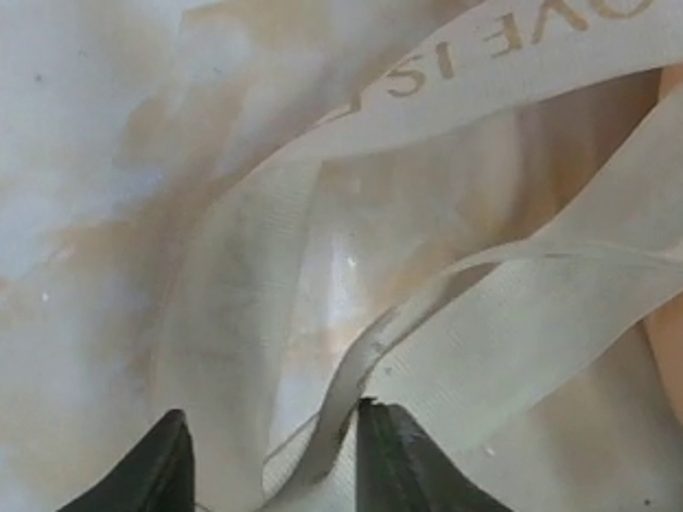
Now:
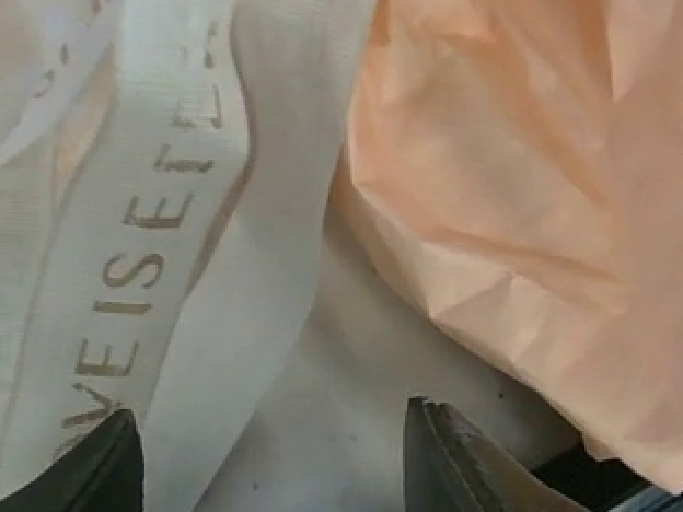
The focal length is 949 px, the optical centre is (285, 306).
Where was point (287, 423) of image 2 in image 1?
hidden
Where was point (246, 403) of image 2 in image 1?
hidden
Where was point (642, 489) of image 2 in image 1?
out of view
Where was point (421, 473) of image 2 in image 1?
on the gripper
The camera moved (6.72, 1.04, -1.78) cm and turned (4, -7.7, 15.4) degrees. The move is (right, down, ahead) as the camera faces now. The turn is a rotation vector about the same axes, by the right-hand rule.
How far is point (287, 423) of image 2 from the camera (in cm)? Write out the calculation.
Match in image 1: hidden, so can't triangulate
Estimated depth ≈ 19.5 cm
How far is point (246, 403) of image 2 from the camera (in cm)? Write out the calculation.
Match in image 1: hidden, so can't triangulate
Estimated depth ≈ 18.1 cm
